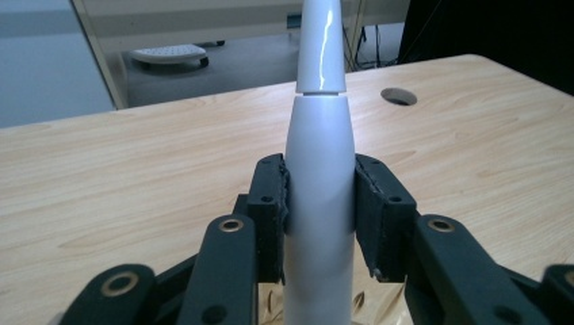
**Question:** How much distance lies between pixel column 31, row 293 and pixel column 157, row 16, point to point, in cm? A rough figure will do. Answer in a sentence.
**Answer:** The actual distance between pixel column 31, row 293 and pixel column 157, row 16 is close to 114 cm.

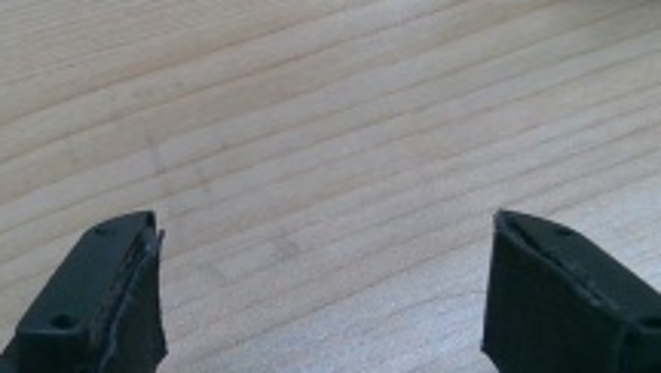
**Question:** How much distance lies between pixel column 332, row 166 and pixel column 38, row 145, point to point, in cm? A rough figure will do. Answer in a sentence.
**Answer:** The actual distance between pixel column 332, row 166 and pixel column 38, row 145 is close to 7 cm.

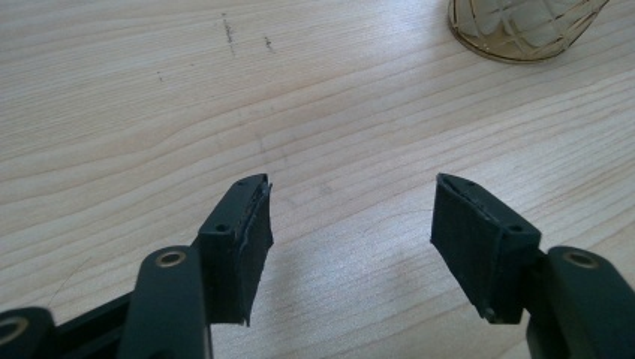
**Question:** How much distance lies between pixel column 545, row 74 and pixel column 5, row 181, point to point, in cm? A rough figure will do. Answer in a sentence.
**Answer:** The actual distance between pixel column 545, row 74 and pixel column 5, row 181 is close to 27 cm.

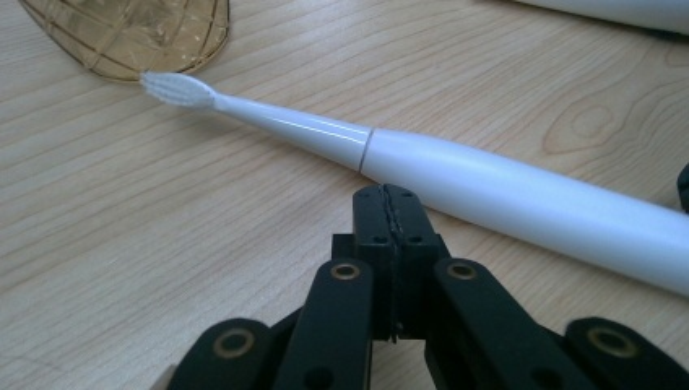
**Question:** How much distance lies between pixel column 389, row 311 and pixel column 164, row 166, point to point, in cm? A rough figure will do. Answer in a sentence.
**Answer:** The actual distance between pixel column 389, row 311 and pixel column 164, row 166 is close to 10 cm.

